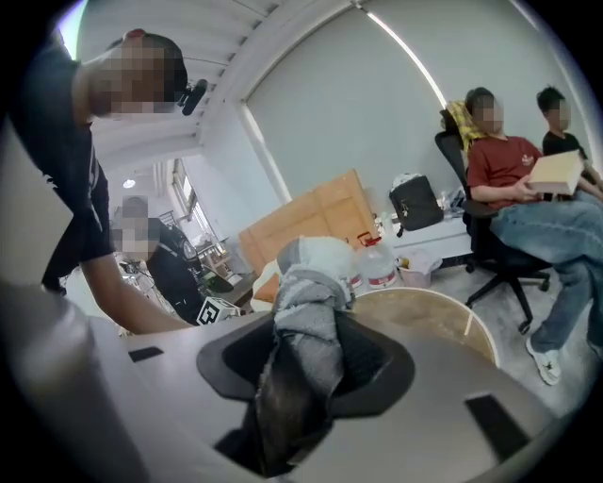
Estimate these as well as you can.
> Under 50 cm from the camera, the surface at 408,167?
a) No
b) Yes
a
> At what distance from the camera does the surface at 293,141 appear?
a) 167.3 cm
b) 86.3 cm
a
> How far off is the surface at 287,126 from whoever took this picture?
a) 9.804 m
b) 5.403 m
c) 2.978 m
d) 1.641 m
d
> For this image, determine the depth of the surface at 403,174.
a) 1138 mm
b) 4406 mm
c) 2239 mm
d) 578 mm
a
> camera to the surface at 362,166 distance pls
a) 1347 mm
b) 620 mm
a
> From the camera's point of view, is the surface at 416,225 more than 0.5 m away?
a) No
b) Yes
b
